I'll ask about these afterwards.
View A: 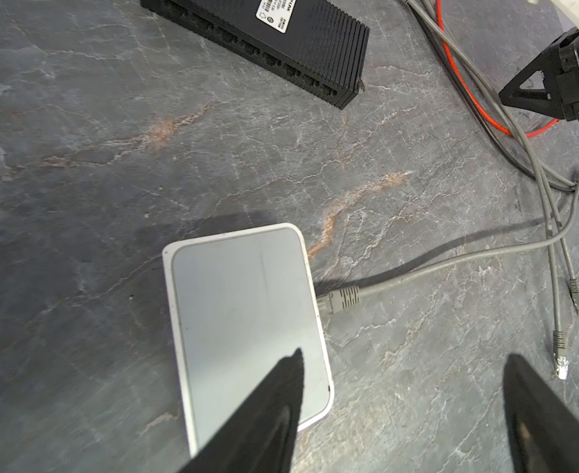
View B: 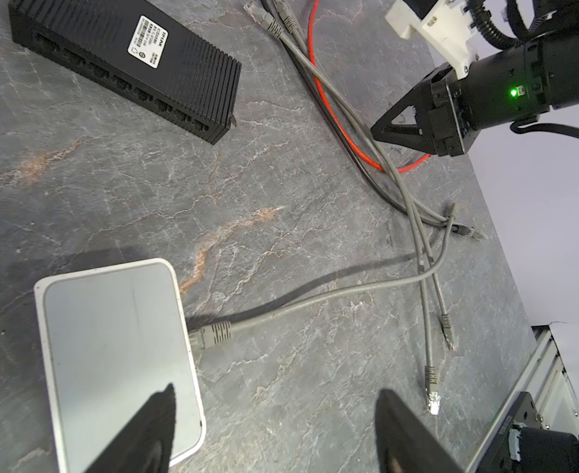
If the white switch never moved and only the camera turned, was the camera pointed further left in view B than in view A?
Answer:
no
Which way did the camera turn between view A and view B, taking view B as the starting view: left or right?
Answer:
left
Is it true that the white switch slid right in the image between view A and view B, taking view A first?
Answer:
no
